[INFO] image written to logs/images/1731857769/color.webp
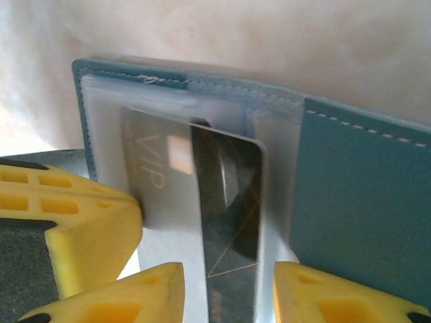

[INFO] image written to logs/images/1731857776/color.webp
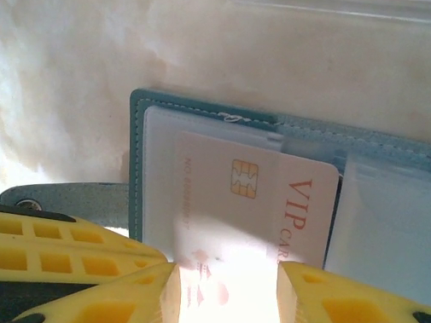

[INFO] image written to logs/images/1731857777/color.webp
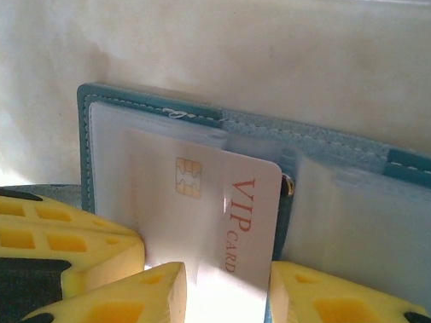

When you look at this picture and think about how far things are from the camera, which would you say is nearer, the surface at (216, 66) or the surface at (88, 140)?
The surface at (216, 66)
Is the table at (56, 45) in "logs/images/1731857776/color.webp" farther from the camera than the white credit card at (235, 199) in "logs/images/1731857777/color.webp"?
Yes
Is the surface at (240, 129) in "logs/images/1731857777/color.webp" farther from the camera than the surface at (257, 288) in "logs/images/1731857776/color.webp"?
No
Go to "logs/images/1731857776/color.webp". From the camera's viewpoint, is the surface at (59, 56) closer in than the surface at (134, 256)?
No
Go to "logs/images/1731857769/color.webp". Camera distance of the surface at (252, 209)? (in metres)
0.092 metres
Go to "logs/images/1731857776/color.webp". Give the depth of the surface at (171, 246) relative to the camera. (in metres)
0.128 metres
